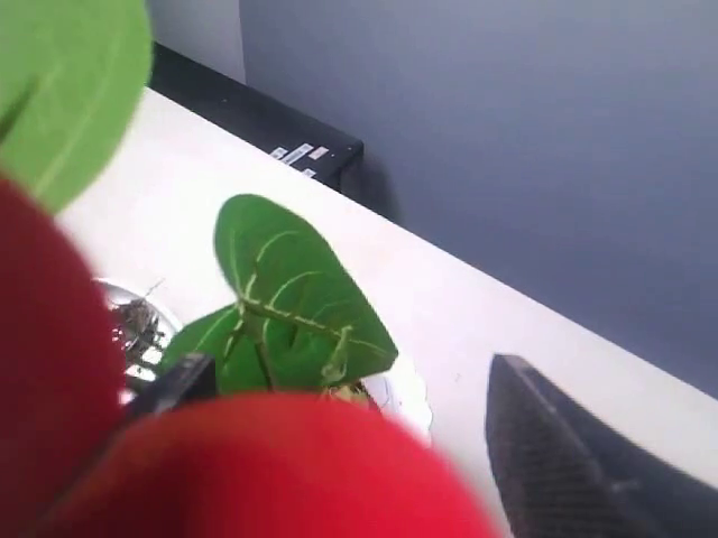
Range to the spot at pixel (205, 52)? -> About 1058 mm.
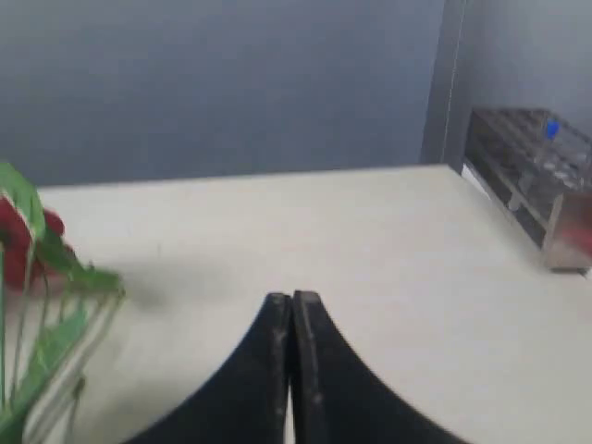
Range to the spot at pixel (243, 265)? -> About 494 mm.
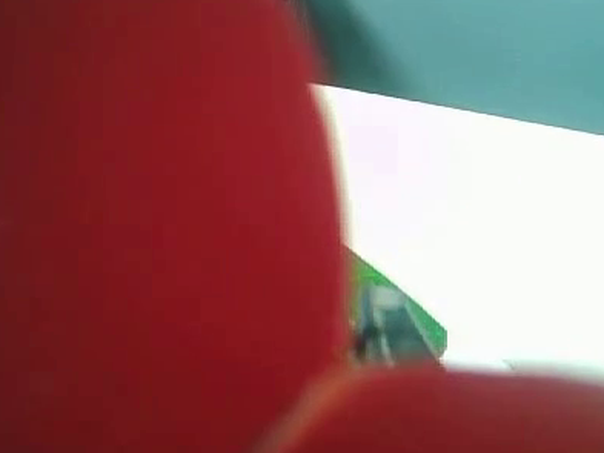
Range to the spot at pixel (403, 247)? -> About 382 mm.
